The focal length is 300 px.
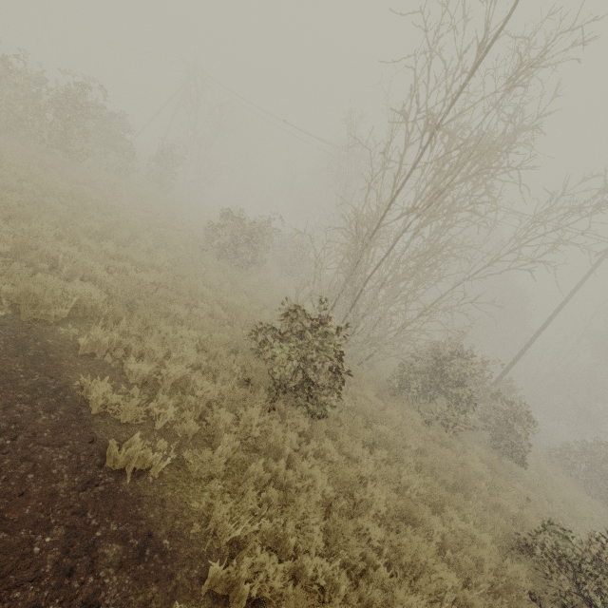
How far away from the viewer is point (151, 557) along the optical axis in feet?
10.8

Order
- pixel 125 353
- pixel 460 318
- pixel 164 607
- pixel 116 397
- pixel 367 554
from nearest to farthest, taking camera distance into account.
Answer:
pixel 164 607, pixel 116 397, pixel 367 554, pixel 125 353, pixel 460 318

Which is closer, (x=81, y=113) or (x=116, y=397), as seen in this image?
(x=116, y=397)

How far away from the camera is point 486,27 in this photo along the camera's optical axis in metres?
4.96

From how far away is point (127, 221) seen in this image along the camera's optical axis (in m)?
12.3

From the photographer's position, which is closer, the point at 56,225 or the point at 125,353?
the point at 125,353

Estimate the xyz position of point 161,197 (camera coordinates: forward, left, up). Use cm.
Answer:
(2241, 1054, 788)

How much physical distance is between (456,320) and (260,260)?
30.3 meters

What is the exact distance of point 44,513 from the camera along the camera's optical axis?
10.1ft

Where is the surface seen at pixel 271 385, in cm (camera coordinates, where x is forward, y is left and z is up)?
(654, 71, -175)

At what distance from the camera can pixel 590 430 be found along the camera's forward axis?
33.3 metres

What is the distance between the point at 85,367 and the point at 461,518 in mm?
8424

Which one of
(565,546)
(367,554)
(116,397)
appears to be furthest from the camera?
(565,546)

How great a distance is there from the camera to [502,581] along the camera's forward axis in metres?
5.77

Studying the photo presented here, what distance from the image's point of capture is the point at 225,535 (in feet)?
12.5

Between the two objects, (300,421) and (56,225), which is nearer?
(300,421)

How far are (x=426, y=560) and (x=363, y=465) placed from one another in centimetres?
209

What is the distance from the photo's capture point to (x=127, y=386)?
519 centimetres

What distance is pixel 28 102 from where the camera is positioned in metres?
13.1

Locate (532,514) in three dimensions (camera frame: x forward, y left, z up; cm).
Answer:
(888, -667, -614)

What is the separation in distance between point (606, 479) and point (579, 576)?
697 inches

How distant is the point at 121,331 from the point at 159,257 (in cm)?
582

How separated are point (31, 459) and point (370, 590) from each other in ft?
14.6
